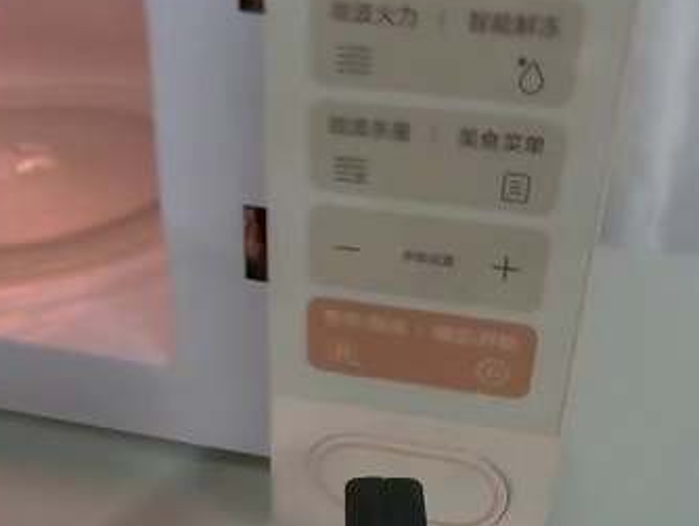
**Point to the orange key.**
<415, 348>

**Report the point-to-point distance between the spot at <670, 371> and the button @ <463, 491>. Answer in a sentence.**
I'd say 6.6 inches.

